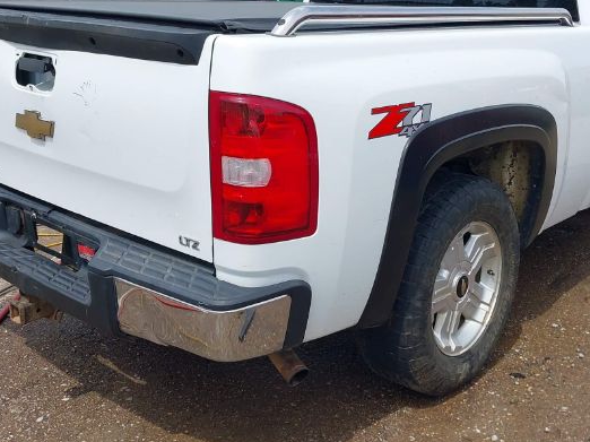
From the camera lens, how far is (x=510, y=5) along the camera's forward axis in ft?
12.8

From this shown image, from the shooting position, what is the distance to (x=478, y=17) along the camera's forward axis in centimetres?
293

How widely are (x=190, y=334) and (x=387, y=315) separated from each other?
0.77 m

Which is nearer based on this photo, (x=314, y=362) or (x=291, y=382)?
(x=291, y=382)

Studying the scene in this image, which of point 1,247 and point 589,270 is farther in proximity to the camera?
point 589,270

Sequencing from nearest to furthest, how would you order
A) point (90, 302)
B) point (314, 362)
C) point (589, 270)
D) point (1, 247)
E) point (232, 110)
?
point (232, 110) → point (90, 302) → point (1, 247) → point (314, 362) → point (589, 270)

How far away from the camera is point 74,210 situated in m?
2.78

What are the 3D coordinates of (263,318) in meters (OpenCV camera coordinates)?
(-0.09, 0.29, 2.29)

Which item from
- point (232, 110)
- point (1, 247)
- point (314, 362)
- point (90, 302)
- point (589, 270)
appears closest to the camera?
point (232, 110)

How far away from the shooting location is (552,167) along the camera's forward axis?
11.1 ft

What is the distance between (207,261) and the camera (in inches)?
92.9

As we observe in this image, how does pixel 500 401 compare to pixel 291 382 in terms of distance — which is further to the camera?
pixel 500 401

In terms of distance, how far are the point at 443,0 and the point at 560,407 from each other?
7.32 ft

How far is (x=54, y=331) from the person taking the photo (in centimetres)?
386

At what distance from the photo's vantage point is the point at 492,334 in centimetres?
332

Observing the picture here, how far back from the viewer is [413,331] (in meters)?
2.83

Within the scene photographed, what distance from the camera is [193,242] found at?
237 centimetres

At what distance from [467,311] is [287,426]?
0.89 metres

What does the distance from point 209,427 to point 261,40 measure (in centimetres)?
163

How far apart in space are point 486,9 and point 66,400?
2.37 metres

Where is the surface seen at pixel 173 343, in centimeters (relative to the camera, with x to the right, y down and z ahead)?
(-37, 37, 239)

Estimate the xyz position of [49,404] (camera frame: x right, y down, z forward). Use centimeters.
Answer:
(-101, 75, 323)

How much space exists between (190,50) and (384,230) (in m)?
0.87
